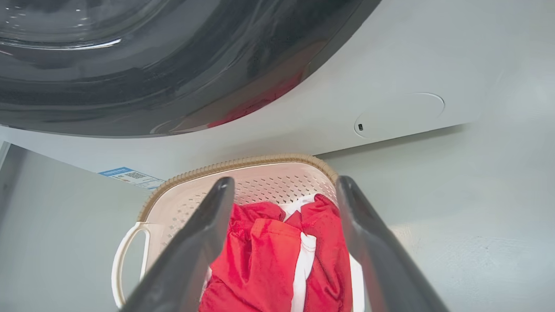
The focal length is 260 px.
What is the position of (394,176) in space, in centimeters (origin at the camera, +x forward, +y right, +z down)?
(38.3, 17.9, 3.2)

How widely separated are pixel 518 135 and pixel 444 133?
0.09 meters

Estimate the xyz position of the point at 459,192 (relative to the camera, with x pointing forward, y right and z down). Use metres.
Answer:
(0.331, 0.248, 0.049)

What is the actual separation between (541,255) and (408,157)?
0.648 feet

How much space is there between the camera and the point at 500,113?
34.8cm

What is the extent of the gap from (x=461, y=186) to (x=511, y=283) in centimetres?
13.0

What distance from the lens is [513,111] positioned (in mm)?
340

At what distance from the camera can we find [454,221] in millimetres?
319

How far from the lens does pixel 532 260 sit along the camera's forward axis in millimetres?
262

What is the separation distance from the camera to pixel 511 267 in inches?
10.60

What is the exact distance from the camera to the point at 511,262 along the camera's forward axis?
0.889 feet

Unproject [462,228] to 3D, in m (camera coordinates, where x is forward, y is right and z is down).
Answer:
(0.311, 0.241, 0.094)

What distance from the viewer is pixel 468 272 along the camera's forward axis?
288 mm

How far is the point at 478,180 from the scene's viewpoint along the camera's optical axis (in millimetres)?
326

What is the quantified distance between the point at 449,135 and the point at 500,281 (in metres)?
0.21

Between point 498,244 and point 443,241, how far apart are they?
6.0 centimetres

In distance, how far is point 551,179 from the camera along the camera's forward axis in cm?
28.6

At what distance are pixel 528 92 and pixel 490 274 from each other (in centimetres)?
26.2
